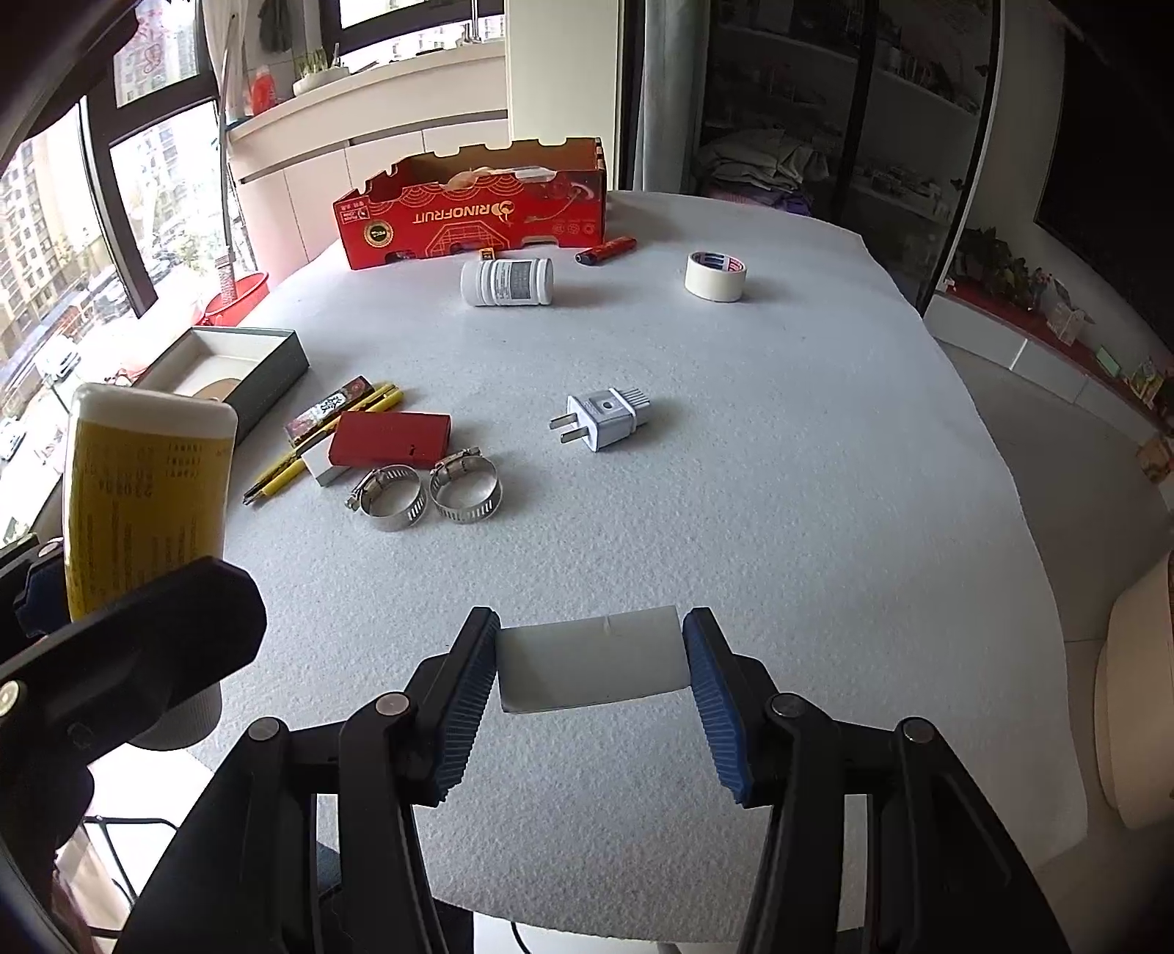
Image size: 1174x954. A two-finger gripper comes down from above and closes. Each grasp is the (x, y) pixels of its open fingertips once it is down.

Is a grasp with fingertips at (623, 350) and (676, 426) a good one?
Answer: No

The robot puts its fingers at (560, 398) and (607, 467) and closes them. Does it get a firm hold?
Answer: Yes

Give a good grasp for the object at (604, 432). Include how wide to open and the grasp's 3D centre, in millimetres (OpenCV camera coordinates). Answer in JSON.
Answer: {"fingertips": [[531, 442], [663, 404]], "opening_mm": 82, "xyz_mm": [4, -45, 253]}

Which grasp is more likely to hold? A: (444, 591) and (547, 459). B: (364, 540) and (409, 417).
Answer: B

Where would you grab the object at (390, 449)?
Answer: [[357, 529], [461, 420]]

